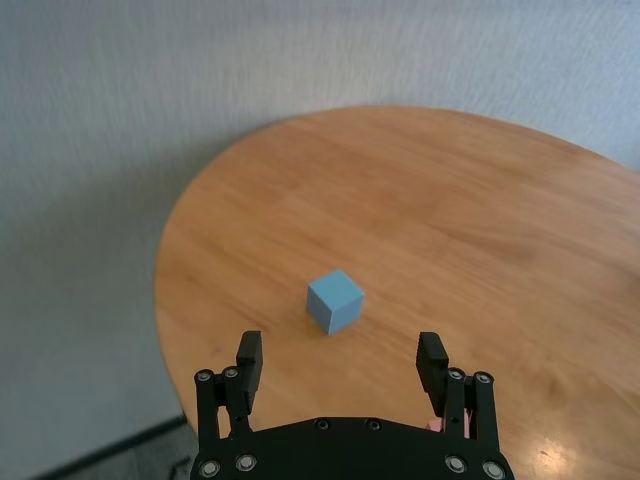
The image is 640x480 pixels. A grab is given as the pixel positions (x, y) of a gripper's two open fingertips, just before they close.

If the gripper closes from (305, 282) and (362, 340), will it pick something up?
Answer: Yes

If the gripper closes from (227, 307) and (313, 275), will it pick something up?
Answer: No

